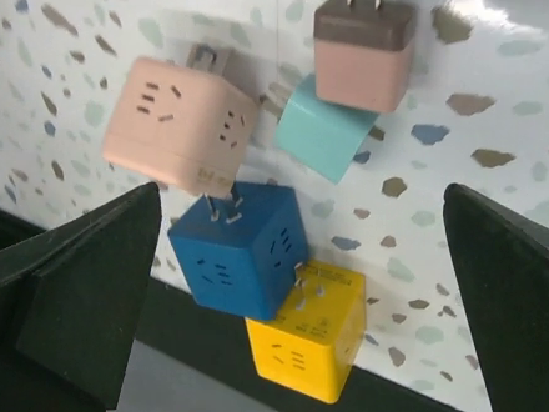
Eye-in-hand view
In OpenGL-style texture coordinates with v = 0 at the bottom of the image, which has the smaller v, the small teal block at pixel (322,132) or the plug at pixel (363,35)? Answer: the small teal block
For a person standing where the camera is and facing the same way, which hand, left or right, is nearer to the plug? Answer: right
